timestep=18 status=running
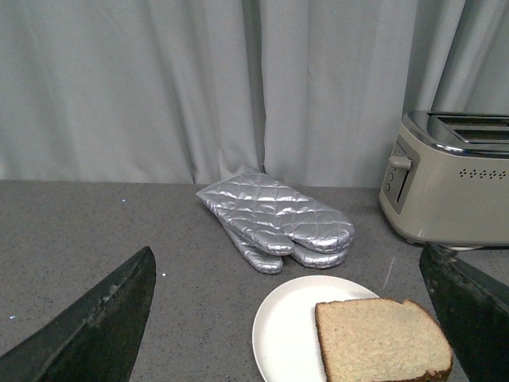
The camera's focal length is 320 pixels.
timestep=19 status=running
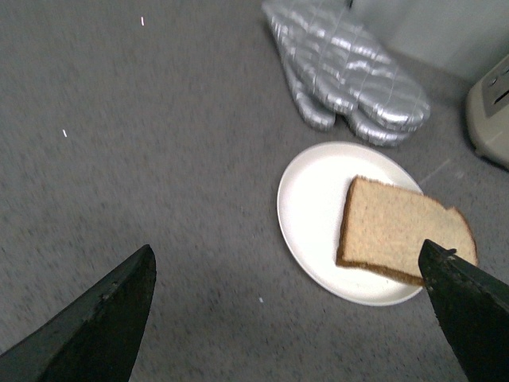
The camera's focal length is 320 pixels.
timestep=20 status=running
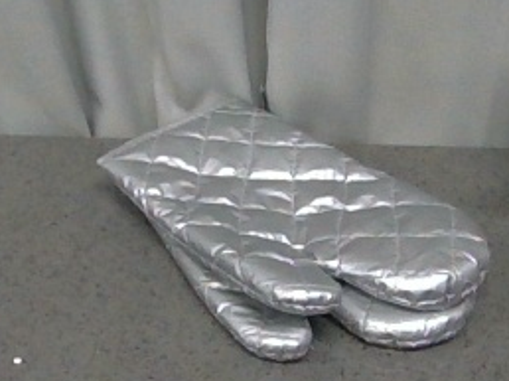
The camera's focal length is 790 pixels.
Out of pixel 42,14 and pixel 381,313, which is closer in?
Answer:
pixel 381,313
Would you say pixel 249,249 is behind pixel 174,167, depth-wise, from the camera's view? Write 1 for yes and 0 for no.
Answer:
0
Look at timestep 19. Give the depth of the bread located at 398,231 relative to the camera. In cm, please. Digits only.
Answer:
33
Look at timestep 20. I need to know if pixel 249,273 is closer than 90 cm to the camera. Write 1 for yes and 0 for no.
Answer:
1
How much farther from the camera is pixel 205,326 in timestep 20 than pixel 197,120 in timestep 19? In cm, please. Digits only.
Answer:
12
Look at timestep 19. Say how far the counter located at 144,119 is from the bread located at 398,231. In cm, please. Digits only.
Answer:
31
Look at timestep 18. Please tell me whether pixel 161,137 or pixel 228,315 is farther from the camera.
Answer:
pixel 161,137
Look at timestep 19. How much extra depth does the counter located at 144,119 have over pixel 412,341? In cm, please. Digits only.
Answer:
6
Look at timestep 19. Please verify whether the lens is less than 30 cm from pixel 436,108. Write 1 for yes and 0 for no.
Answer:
0
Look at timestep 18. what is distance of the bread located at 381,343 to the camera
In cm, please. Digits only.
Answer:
35
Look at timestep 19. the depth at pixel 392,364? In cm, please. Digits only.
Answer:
28
